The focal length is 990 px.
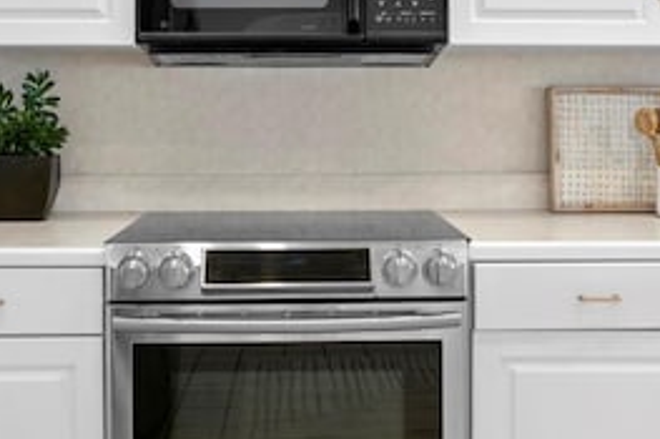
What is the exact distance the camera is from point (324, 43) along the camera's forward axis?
7.82 ft

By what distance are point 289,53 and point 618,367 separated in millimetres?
1047

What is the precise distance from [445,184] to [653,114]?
0.59m

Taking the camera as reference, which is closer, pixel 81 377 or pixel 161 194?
pixel 81 377

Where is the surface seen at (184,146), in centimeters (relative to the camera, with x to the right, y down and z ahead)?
(-40, -20, 273)

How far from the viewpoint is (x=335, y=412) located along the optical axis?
214 cm

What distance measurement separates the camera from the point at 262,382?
212 cm

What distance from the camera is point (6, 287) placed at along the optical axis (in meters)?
2.09

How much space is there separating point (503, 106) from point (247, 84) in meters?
0.71

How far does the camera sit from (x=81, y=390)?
6.93 ft

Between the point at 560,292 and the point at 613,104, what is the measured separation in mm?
802

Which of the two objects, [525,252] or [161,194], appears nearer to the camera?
[525,252]

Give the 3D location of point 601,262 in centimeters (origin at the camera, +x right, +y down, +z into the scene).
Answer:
(58, 9, 213)

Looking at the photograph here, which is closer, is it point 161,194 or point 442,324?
point 442,324

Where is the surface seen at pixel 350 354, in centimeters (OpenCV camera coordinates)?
(4, 28, 212)

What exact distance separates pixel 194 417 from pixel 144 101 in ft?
3.17

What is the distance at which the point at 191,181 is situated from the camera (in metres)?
2.74

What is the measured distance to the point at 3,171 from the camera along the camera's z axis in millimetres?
2489

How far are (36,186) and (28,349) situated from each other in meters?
0.55

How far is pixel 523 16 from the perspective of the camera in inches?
92.6

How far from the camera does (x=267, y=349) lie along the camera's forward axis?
83.1 inches
